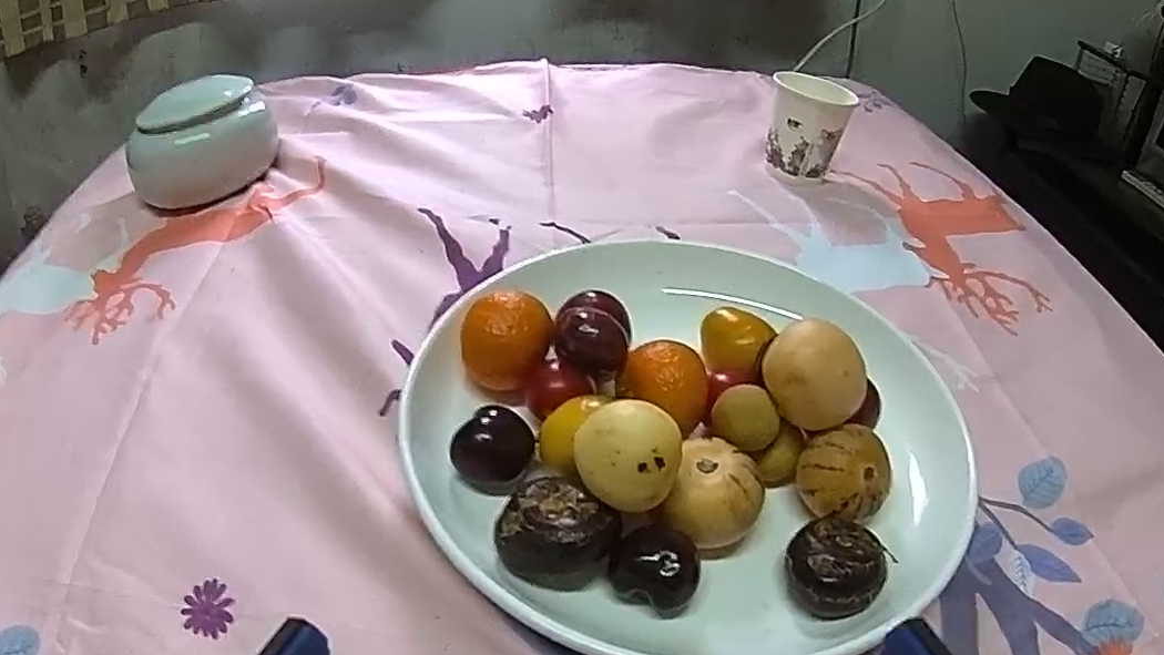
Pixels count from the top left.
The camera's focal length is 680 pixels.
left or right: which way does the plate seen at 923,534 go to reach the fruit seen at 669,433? left
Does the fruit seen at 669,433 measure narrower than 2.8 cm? no
